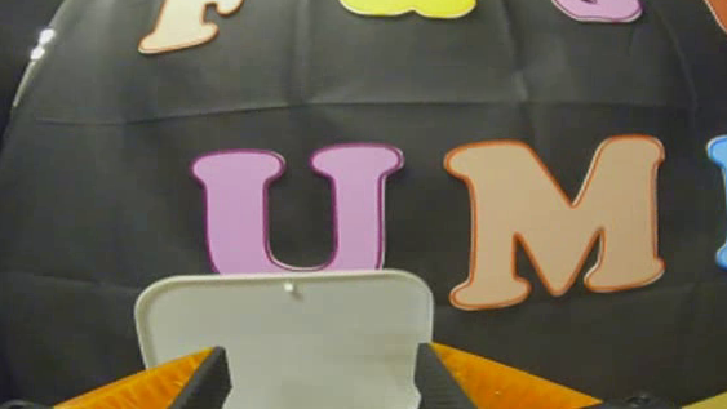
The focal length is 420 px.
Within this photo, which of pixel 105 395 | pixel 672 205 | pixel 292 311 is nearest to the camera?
pixel 105 395

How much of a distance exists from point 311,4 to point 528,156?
44.9 centimetres

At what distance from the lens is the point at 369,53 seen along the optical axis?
23.00 inches

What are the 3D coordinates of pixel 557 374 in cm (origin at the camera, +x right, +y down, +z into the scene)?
(30.0, 29.6, 52.1)

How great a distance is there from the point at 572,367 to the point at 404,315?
0.440 meters

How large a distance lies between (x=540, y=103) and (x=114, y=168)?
26.88 inches

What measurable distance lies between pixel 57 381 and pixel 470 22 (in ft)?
3.304

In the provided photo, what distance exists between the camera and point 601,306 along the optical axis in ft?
1.687

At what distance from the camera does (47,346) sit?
518 millimetres

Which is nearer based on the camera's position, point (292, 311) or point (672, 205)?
point (292, 311)

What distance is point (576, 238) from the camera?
51.9 cm

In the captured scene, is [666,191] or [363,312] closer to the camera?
[363,312]

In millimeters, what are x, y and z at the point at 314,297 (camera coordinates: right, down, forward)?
(-30, 66, 247)

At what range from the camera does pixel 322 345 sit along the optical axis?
24.9 cm

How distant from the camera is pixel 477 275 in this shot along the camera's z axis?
0.531 metres

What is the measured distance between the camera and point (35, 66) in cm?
59.7

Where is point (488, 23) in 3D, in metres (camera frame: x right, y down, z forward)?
(0.210, -0.326, 0.576)

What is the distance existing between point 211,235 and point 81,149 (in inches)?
12.25

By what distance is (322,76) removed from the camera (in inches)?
23.00

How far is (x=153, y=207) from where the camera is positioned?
0.569m

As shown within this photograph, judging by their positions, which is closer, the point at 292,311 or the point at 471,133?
the point at 292,311

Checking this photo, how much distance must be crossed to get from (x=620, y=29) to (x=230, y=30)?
0.696 meters

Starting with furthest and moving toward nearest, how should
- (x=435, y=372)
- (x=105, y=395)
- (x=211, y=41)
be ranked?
(x=211, y=41) > (x=435, y=372) > (x=105, y=395)
